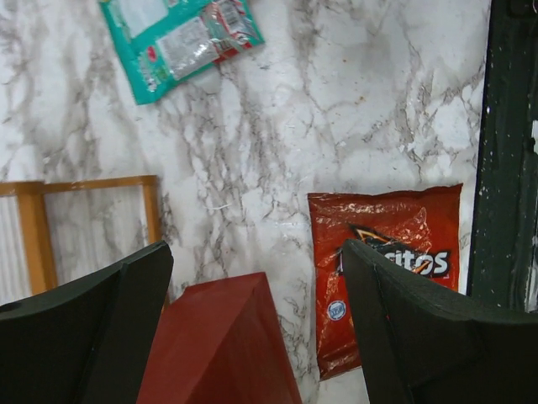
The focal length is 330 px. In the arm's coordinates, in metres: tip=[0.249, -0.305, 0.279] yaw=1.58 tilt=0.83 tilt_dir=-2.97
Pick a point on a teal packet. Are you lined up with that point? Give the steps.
Teal packet: pixel (166, 41)
Where the gripper would land if lowered straight down: (302, 209)
Error right in the image: about -0.154 m
Error up in the image: about 0.198 m
Image right, in the arm's axes = (cos(yaw), sin(yaw)) = (cos(1.58), sin(1.58)) = (-0.009, 1.000)
Image up, in the arm's axes = (-sin(yaw), cos(yaw)) = (-1.000, -0.009)
Move = error right * image right + error up * image up = -0.154 * (-0.009, 1.000) + 0.198 * (-1.000, -0.009) = (-0.197, -0.156) m
Target = tip + move = (0.249, -0.305) + (-0.197, -0.156) = (0.052, -0.461) m
Distance to move = sqrt((-0.197)^2 + (-0.156)^2) = 0.251 m
Lined up (within 0.02 m)? 0.251 >= 0.02, so no
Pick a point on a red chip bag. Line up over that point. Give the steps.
Red chip bag: pixel (412, 226)
Where the gripper would land if lowered straight down: (302, 209)
Error right in the image: about 0.123 m
Error up in the image: about -0.017 m
Image right, in the arm's axes = (cos(yaw), sin(yaw)) = (cos(1.58), sin(1.58)) = (-0.009, 1.000)
Image up, in the arm's axes = (-sin(yaw), cos(yaw)) = (-1.000, -0.009)
Move = error right * image right + error up * image up = 0.123 * (-0.009, 1.000) + (-0.017) * (-1.000, -0.009) = (0.016, 0.123) m
Target = tip + move = (0.249, -0.305) + (0.016, 0.123) = (0.265, -0.182) m
Distance to move = sqrt(0.016^2 + 0.123^2) = 0.124 m
Lined up already (within 0.02 m)? 0.124 >= 0.02, so no
